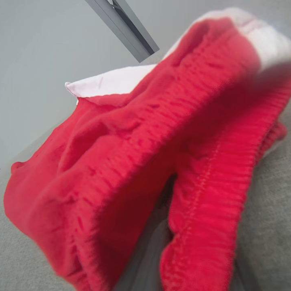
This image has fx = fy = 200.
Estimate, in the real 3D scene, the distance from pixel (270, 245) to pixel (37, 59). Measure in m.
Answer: 0.710 meters
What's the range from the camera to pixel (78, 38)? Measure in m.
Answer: 0.561 meters
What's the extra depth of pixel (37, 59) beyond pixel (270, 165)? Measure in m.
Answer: 0.550 meters
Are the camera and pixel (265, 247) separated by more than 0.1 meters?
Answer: Nope
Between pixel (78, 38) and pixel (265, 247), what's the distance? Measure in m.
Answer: 0.621 meters
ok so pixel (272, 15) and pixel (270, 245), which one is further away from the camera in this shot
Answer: Pixel (272, 15)
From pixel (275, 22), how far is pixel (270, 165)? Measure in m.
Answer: 0.113 meters
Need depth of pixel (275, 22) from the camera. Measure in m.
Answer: 0.128 meters
